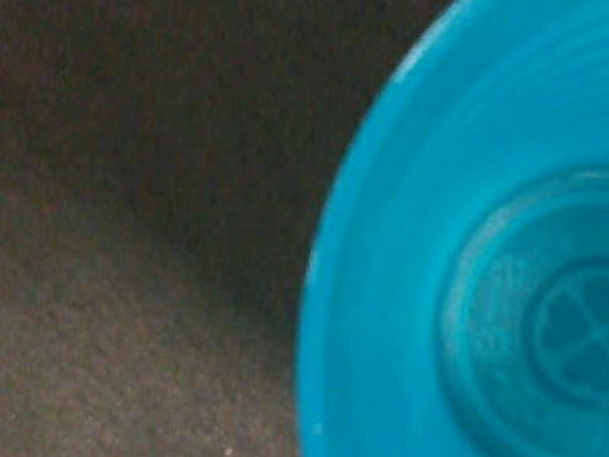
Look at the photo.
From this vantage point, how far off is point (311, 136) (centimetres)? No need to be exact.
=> 15 cm
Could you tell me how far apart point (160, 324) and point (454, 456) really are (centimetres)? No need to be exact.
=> 5 cm
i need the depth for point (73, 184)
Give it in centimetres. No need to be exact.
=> 16 cm
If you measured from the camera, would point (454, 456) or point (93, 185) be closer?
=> point (454, 456)
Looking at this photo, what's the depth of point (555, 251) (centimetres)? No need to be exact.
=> 15 cm
